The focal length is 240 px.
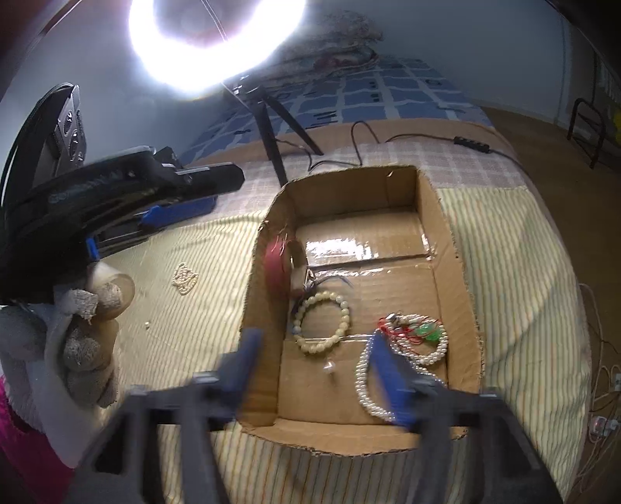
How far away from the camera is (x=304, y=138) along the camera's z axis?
1.249 feet

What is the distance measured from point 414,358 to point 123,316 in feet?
1.501

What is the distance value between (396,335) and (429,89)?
2.616ft

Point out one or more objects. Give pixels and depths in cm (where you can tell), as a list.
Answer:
- bead bracelet (321,324)
- cardboard box (451,248): 17.4 cm
- single pearl (329,368): 20.3 cm
- pearl necklace (403,349)
- red watch (278,268): 21.4 cm

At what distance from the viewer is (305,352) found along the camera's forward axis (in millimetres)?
217

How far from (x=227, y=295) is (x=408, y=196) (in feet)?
0.836

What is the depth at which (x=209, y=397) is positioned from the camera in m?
0.068

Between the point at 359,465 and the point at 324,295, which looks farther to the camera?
the point at 324,295

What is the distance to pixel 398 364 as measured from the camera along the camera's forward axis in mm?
89

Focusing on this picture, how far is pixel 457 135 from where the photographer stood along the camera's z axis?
346mm

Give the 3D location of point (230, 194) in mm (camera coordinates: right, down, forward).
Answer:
(-154, -141, 414)

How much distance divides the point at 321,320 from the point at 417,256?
0.121 m

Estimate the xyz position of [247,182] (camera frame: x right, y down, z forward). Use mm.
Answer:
(-122, -164, 418)

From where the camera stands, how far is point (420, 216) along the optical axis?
0.256 metres

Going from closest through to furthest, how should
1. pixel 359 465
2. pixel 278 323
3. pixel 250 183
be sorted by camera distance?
pixel 359 465 → pixel 278 323 → pixel 250 183

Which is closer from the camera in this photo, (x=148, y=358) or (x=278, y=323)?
(x=278, y=323)

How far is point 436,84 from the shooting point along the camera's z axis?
22.62 inches

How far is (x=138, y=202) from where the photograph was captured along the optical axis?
89 mm
